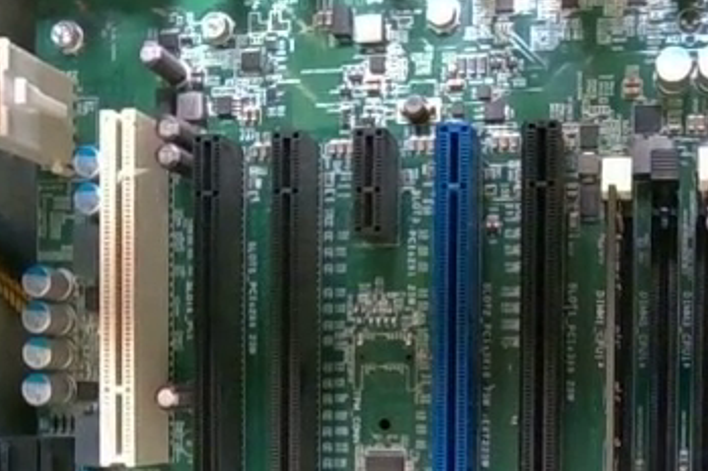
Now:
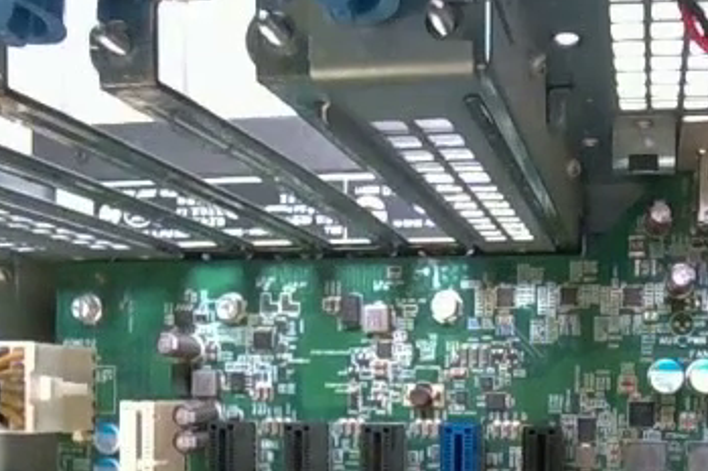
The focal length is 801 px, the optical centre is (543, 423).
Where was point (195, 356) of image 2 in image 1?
[181, 80]
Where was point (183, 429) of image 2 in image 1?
[166, 142]
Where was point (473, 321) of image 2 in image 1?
[471, 30]
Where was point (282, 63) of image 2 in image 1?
out of view
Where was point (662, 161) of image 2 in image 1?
out of view
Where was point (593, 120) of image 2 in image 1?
out of view
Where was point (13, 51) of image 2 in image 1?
out of view
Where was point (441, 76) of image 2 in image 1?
out of view
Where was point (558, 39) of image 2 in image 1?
out of view
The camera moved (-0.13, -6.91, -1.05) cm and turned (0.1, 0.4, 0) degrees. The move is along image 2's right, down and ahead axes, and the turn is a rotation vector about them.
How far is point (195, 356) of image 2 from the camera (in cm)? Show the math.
Same point in image 1: (181, 80)
Lens distortion: small
Corrected for the turn = (181, 80) rotated by (-0.1, -0.4, 0) degrees = (175, 81)
Disparity in y = 81 − 356 = -275 px
Pixels from centre = 81 − 423 = -342 px
Depth = (focal length × move down − pixels from centre × move ahead) ÷ disparity = (801 × (-6.91) − (-342) × (-1.05)) ÷ (-275) = (-5534.91 − 359.1) ÷ (-275) = -5894.01 ÷ (-275) = 21.4 cm
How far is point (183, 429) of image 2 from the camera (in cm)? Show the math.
Same point in image 1: (166, 142)
Lens distortion: small
Corrected for the turn = (166, 142) rotated by (-0.1, -0.4, 0) degrees = (159, 143)
Disparity in y = 143 − 429 = -286 px
Pixels from centre = 143 − 423 = -280 px
Depth = (focal length × move down − pixels from centre × move ahead) ÷ disparity = (801 × (-6.91) − (-280) × (-1.05)) ÷ (-286) = (-5534.91 − 294) ÷ (-286) = -5828.91 ÷ (-286) = 20.4 cm
